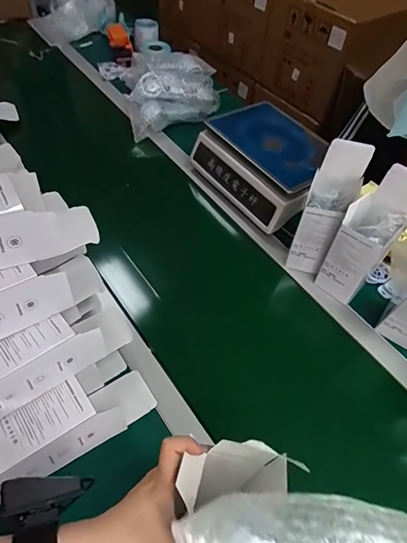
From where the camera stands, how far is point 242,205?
0.830 metres

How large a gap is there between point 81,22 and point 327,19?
2.670 feet

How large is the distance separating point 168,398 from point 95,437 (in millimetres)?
138

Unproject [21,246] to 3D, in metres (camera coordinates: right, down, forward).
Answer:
(-0.210, -0.029, 0.445)

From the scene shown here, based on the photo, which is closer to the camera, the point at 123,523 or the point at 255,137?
the point at 123,523

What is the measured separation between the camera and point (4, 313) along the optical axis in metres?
0.450

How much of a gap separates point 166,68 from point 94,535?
39.17 inches

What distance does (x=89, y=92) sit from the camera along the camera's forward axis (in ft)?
4.231

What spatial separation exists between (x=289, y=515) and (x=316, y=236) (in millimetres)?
490

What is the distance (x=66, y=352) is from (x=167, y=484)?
22.3cm

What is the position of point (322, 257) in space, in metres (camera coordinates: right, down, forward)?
(0.215, -0.025, 0.699)

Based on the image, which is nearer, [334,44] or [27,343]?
[27,343]

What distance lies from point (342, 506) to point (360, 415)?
52.3 cm

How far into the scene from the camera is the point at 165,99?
0.968m

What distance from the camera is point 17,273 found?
0.455 metres

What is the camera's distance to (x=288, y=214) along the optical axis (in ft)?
2.480

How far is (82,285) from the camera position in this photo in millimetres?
565

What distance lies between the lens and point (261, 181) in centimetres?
77.4

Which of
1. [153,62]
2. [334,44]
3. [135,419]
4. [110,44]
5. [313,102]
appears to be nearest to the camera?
[135,419]

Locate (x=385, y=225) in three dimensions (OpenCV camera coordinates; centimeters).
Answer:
(28.1, -7.0, 59.5)

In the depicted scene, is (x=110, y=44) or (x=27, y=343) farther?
(x=110, y=44)

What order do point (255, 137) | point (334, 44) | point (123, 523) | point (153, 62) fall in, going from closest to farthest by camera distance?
point (123, 523), point (255, 137), point (153, 62), point (334, 44)

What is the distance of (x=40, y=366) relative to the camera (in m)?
0.472
